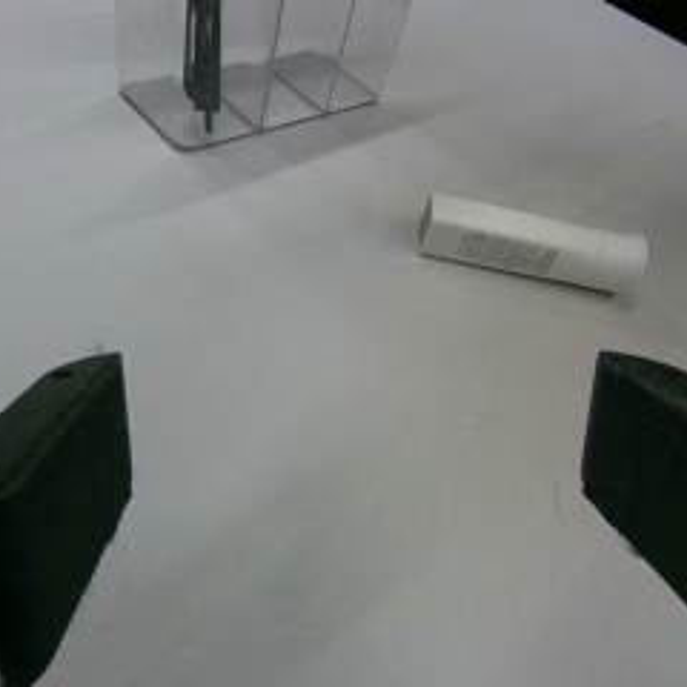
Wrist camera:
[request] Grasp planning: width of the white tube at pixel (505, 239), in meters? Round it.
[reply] I'd put it at 0.02m.
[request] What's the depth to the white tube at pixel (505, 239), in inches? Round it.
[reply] It's about 10in away.
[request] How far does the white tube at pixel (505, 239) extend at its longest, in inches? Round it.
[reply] Roughly 4in at its longest.
